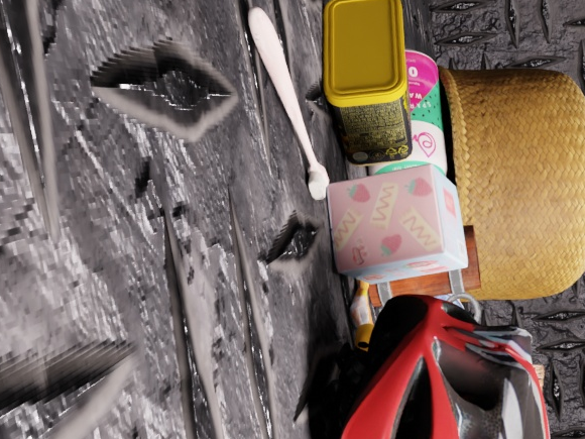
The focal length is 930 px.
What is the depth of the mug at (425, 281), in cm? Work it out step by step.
Edges: (369, 287), (479, 260)
True span parallel to the image plane: about 11.6 cm
Apparent span = sqrt((479 - 369)^2 + (287 - 260)^2) = 113 px
Depth = focal length * true span / apparent span = 930 * 11.6 / 113 = 95.5 cm
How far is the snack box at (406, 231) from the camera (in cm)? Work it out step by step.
Edges: (330, 234), (461, 213)
True span parallel to the image plane: about 11.3 cm
Apparent span = sqrt((461 - 330)^2 + (234 - 213)^2) = 133 px
Depth = focal length * true span / apparent span = 930 * 11.3 / 133 = 79.0 cm
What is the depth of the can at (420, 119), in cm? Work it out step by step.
Edges: (408, 49), (408, 168)
True span parallel to the image plane: about 13.5 cm
Apparent span = 168 - 49 = 119 px
Depth = focal length * true span / apparent span = 930 * 13.5 / 119 = 105.5 cm
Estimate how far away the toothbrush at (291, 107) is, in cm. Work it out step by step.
Edges: (255, 7), (324, 199)
True span parallel to the image plane: about 14.0 cm
Apparent span = sqrt((324 - 255)^2 + (199 - 7)^2) = 204 px
Depth = focal length * true span / apparent span = 930 * 14.0 / 204 = 63.8 cm
